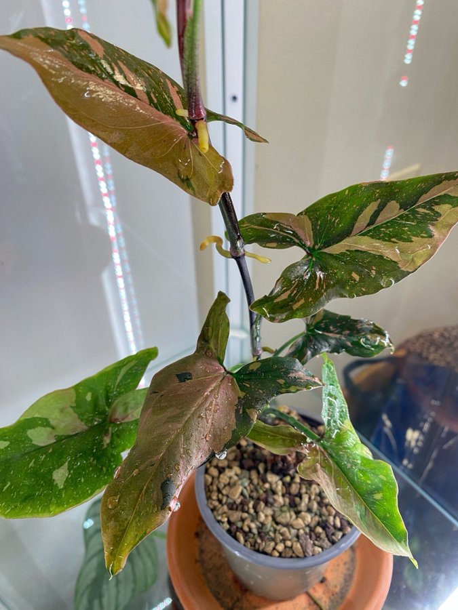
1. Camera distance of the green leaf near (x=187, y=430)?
approx. 26.7 cm
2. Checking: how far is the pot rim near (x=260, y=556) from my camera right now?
approx. 35.4 cm
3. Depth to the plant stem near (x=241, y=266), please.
approx. 29.4 cm
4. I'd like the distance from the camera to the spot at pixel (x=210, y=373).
approx. 29.3 cm
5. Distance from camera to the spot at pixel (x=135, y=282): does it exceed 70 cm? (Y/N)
N
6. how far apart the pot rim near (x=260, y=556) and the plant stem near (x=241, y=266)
approx. 18.8 cm
